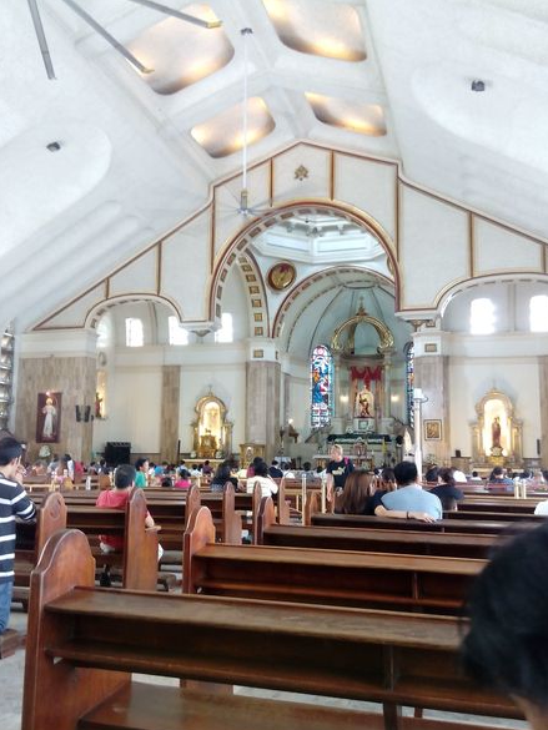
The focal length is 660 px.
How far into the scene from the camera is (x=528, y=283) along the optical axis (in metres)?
20.4

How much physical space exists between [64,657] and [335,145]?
1516 cm

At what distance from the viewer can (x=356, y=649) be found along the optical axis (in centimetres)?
209

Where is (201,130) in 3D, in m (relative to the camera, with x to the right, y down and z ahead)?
(-1.67, -5.40, 15.18)

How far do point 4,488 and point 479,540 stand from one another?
2.99m

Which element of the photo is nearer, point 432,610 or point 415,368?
point 432,610

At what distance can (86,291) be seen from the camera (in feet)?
58.8

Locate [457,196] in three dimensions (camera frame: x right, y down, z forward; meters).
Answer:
(4.14, -3.80, 14.90)

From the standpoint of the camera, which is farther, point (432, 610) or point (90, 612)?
point (432, 610)

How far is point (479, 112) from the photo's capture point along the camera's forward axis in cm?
1117

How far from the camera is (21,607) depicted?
530 cm

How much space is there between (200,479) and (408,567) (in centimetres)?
1051

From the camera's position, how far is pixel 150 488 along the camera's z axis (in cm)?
1003

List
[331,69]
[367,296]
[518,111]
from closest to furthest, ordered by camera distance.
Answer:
[518,111], [331,69], [367,296]

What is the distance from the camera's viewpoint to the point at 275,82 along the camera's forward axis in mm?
13562

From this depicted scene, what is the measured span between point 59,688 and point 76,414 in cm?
1679

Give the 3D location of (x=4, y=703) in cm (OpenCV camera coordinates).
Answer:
(-134, 169, 325)

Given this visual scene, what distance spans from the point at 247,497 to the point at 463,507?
7.83 feet

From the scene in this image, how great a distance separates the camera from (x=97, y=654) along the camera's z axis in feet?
7.12

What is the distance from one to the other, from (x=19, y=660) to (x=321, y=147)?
558 inches

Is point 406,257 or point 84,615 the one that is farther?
point 406,257

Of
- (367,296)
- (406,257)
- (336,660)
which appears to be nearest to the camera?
(336,660)

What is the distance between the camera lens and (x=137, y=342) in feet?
75.9
